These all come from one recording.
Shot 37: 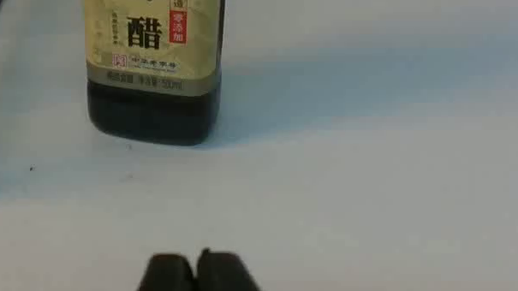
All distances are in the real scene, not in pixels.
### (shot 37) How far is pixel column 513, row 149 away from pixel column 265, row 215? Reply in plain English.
Around 14.1 cm, point to point.

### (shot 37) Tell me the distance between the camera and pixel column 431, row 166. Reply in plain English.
40.2 cm, roughly.

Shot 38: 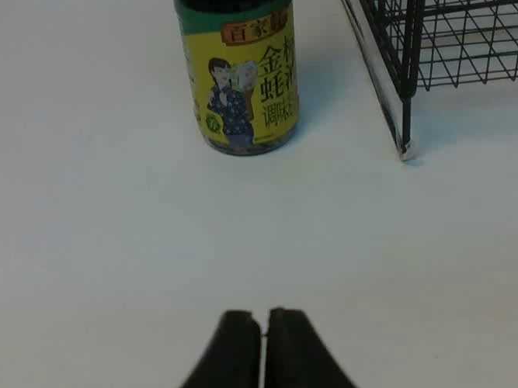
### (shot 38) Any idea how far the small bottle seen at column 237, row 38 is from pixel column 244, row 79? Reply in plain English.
Straight line: 2.3 cm.

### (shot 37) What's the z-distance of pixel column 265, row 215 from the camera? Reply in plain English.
I'd estimate 36.5 cm.

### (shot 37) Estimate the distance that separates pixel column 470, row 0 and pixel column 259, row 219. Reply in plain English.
Around 26.5 cm.

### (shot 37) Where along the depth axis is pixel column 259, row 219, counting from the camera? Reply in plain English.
36.3 cm, roughly.

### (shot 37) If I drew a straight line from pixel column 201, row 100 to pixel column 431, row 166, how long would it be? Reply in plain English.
Approximately 12.0 cm.

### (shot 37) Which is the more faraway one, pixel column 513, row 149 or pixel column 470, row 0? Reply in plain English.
The farther one is pixel column 470, row 0.

